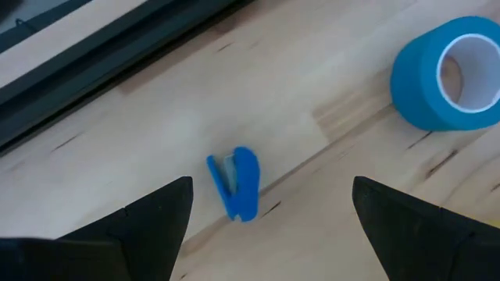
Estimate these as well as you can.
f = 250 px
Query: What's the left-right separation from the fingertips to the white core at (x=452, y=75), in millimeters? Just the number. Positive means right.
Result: 117
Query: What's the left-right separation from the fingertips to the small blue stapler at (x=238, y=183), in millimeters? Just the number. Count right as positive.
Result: -17
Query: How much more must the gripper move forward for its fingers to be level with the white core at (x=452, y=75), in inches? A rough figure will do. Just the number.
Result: 3
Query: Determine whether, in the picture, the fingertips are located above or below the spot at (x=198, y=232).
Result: above
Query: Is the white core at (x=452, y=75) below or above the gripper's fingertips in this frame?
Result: above
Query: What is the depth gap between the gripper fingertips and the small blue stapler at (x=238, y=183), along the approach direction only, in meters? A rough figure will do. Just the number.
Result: 0.02
